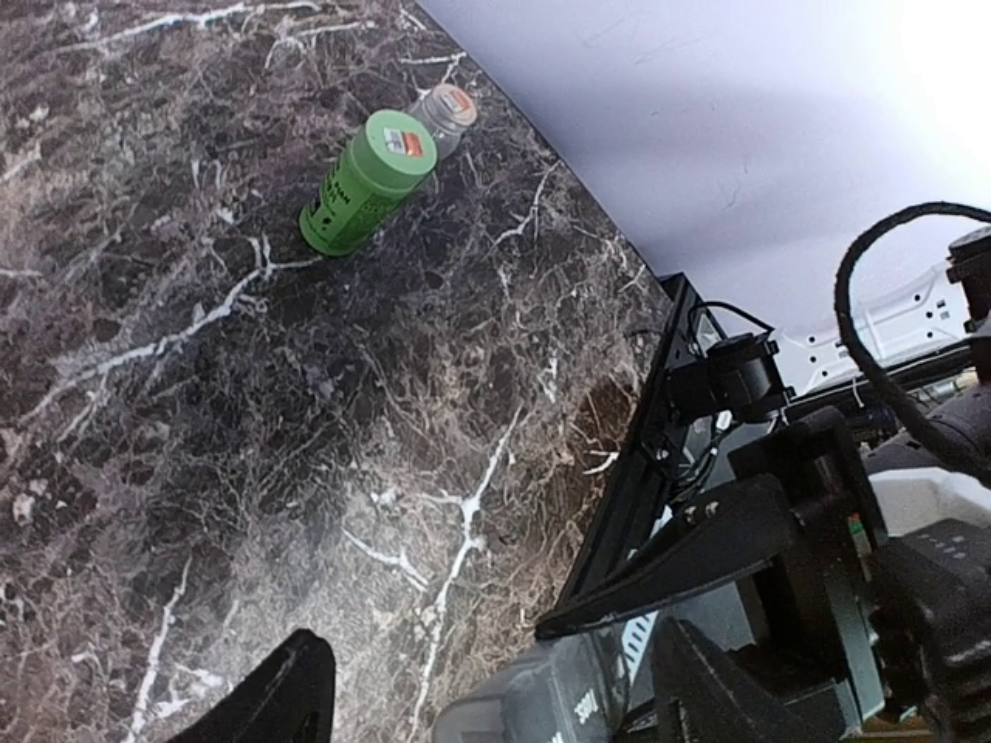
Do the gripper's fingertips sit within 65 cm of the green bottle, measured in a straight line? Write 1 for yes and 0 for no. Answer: 1
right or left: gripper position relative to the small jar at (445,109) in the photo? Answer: right
